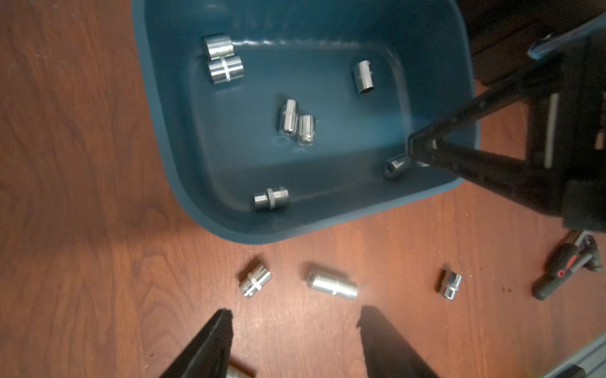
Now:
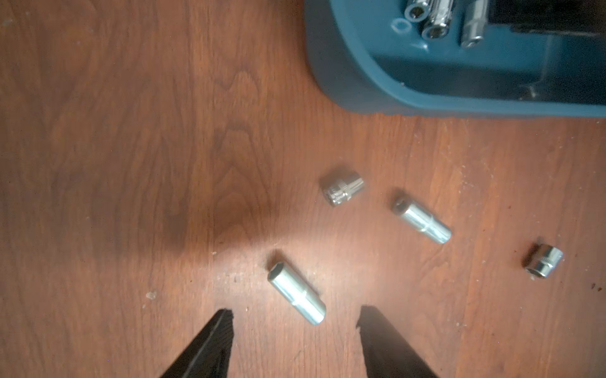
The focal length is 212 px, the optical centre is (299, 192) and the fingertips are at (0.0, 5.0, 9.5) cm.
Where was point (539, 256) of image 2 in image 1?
[445, 282]
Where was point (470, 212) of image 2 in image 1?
[377, 261]
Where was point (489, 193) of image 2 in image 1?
[390, 242]
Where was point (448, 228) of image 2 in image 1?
[357, 284]
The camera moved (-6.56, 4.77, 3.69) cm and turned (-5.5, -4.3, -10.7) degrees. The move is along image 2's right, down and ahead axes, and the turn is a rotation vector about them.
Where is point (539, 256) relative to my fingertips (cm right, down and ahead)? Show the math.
Same point in image 1: (445, 282)
Lens distortion: small
Corrected for the turn = (445, 282) rotated by (5.5, 4.3, 10.7) degrees = (445, 290)
Disparity in x = 445 - 539 = -94 px
Pixels from centre = 445 - 299 = 146 px
Depth = (focal length * move right - pixels from centre * move ahead) / disparity = (212 * (-6.56) - 146 * 3.69) / (-94) = (-1390.72 - 538.74) / (-94) = -1929.46 / (-94) = 20.5 cm
Right of the camera ≈ 23.3 cm
Down from the camera ≈ 5.9 cm
From the fingertips = (right, down, depth) - fingertips = (23.3, 5.9, 20.5) - (0.0, 5.0, 9.5) = (23.3, 0.9, 11.0) cm
If I closed now, would that point be between the fingertips? no
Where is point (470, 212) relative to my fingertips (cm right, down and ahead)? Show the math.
Same point in image 1: (377, 261)
Lens distortion: small
Corrected for the turn = (377, 261) rotated by (5.5, 4.3, 10.7) degrees = (380, 255)
Disparity in x = 380 - 470 = -90 px
Pixels from centre = 380 - 299 = 81 px
Depth = (focal length * move right - pixels from centre * move ahead) / disparity = (212 * (-6.56) - 81 * 3.69) / (-90) = (-1390.72 - 298.89) / (-90) = -1689.61 / (-90) = 18.8 cm
Right of the camera = (x - centre x) * depth / focal length = (470 - 299) * 18.8 / 212 = 15.2 cm
Down from the camera = (y - centre y) * depth / focal length = (212 - 192) * 18.8 / 212 = 1.8 cm
From the fingertips = (right, down, depth) - fingertips = (15.2, 1.8, 18.8) - (0.0, 5.0, 9.5) = (15.2, -3.2, 9.3) cm
If I closed now, would that point be between the fingertips? no
